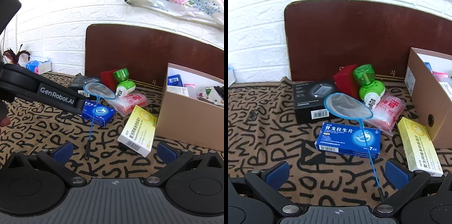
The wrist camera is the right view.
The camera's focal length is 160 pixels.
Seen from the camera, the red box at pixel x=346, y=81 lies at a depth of 34.2 centimetres.
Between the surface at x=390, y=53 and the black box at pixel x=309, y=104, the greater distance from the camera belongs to the surface at x=390, y=53.
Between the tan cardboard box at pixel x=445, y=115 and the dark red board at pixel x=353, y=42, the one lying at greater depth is the dark red board.
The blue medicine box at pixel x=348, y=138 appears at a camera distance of 28.2 centimetres.
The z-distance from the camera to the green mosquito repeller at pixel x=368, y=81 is 34.3 centimetres.
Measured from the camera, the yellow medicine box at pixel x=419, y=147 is 24.6 centimetres away.
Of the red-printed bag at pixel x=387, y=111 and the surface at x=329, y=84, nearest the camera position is the red-printed bag at pixel x=387, y=111.
